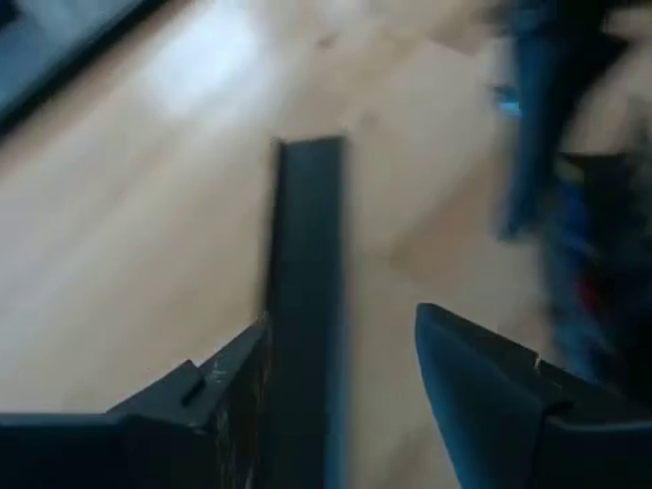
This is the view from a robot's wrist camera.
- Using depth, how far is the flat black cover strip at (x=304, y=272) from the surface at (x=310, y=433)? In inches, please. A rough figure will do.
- 4 inches.
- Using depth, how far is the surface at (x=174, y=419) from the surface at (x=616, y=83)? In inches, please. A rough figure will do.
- 13 inches.
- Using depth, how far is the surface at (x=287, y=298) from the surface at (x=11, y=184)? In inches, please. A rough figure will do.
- 12 inches.
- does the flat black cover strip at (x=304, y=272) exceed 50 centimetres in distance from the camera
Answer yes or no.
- No.
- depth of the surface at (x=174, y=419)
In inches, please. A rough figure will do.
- 2 inches.
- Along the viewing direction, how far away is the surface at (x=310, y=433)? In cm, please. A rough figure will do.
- 23 centimetres.
